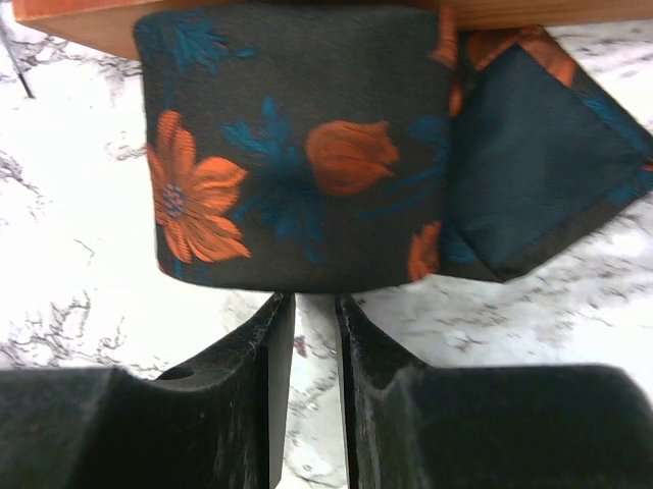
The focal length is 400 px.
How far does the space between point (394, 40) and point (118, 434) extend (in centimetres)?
8.2

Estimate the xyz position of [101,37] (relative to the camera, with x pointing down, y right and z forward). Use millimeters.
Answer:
(-76, -82, 142)

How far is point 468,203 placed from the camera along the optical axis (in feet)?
0.392

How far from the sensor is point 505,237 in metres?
0.117

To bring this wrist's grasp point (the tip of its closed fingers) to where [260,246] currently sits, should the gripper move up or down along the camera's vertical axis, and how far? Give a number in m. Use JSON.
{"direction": "up", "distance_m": 0.020}

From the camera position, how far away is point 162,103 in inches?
3.75

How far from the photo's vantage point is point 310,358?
6.32 inches

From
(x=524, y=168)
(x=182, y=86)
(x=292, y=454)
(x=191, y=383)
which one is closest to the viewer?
(x=191, y=383)

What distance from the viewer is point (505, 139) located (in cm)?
11.6

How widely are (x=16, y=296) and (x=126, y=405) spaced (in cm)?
24.3

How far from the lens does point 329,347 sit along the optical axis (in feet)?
0.514

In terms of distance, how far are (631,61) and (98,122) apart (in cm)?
20.3

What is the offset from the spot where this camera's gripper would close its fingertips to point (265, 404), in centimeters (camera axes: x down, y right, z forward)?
(2.2, -1.1, -4.4)

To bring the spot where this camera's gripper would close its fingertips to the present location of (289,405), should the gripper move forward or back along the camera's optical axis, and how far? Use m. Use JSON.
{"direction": "forward", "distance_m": 0.019}

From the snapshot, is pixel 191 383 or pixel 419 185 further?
pixel 419 185

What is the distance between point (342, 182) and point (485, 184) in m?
0.052

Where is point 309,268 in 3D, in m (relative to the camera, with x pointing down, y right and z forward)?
(0.005, -0.005, 0.096)

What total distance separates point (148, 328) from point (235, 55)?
0.150m

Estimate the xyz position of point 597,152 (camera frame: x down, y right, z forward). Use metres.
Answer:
(-0.027, 0.075, 0.110)

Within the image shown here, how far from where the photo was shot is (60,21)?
0.418 ft

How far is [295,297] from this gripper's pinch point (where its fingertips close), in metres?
0.012

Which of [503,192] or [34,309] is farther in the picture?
[34,309]

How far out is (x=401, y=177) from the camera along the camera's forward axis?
0.302ft

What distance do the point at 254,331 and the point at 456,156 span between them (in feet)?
0.254

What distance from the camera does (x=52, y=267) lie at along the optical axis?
21.1 centimetres

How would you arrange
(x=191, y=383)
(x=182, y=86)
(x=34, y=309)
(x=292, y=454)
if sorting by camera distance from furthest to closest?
(x=34, y=309) → (x=292, y=454) → (x=182, y=86) → (x=191, y=383)
